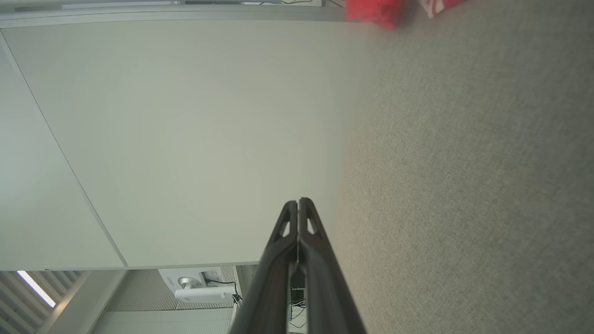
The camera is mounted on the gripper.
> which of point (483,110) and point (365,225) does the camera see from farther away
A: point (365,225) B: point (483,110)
A
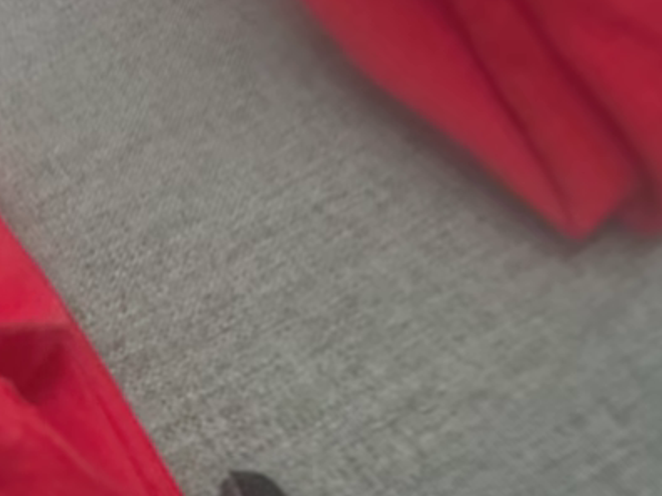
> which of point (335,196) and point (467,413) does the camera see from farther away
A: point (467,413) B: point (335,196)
B
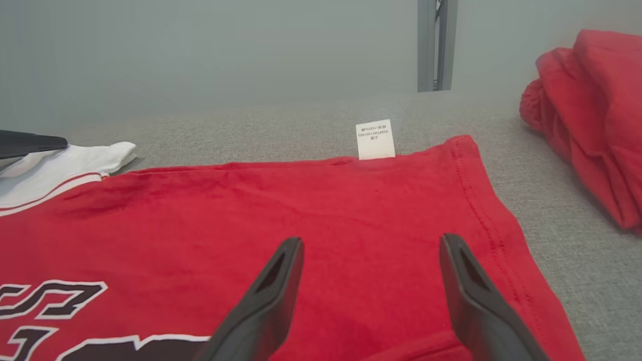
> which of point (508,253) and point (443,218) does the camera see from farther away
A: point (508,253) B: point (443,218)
B
